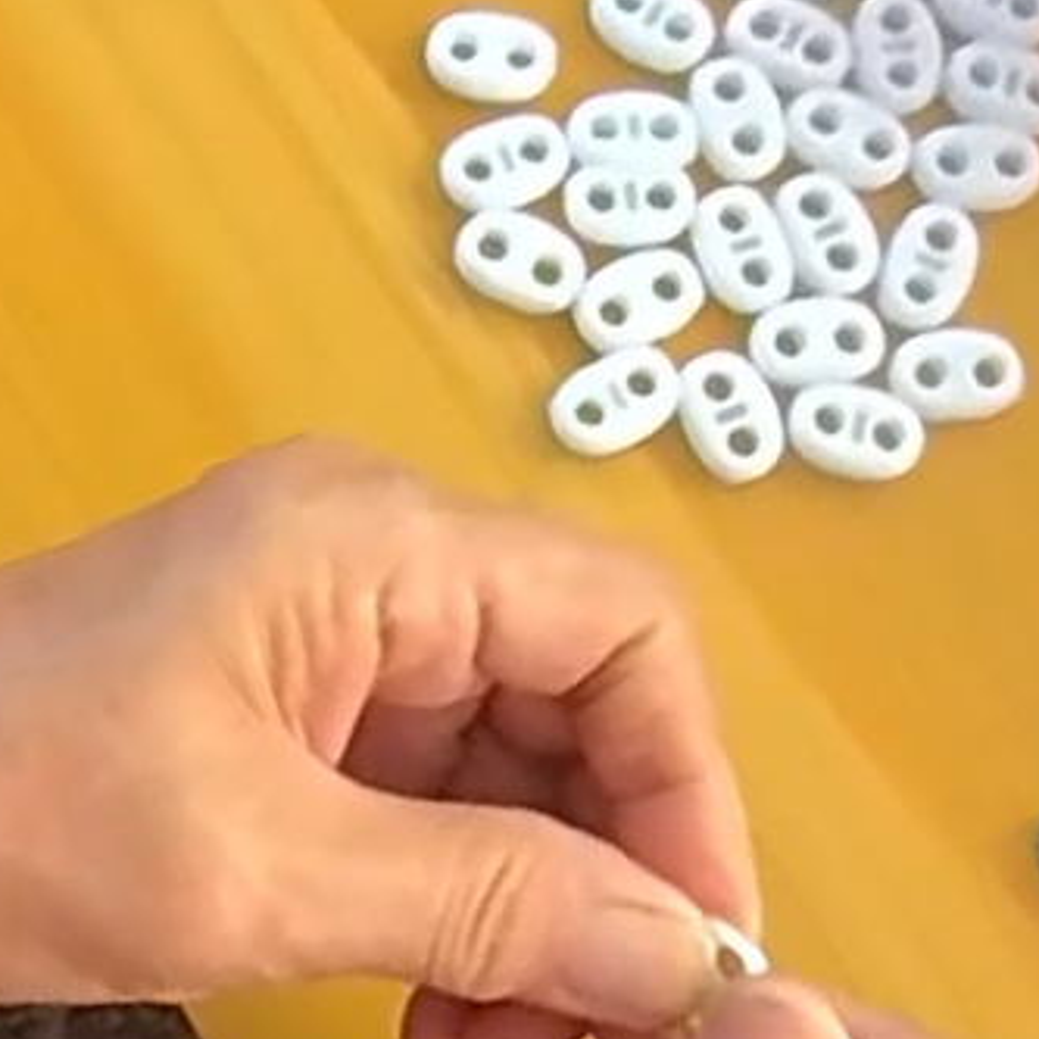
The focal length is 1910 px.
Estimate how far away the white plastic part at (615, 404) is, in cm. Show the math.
Opposite edges: (548, 404), (679, 404)
Real size: about 2.2 cm
Apparent size = 679 - 548 = 131 px
Distance = focal length * real size / apparent size = 1910 * 2.2 / 131 = 32.1 cm
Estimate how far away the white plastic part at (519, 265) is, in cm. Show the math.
Opposite edges: (453, 264), (587, 264)
Real size: about 2.3 cm
Apparent size = 587 - 453 = 134 px
Distance = focal length * real size / apparent size = 1910 * 2.3 / 134 = 32.8 cm
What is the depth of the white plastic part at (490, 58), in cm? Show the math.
Opposite edges: (422, 58), (558, 58)
Real size: about 2.4 cm
Apparent size = 558 - 422 = 136 px
Distance = focal length * real size / apparent size = 1910 * 2.4 / 136 = 33.7 cm
